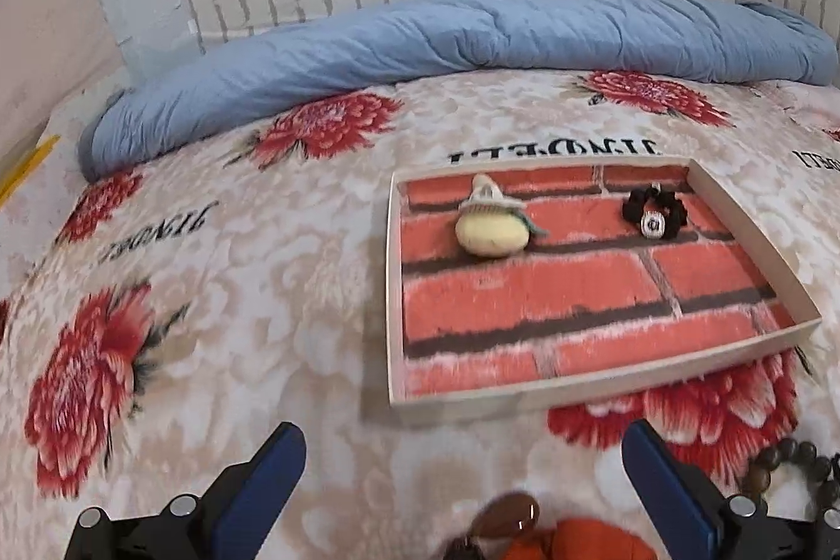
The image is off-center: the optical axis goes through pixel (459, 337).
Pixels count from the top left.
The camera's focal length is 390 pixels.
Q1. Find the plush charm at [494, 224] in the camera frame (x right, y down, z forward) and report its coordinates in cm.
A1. (2.5, -6.9, 28.3)

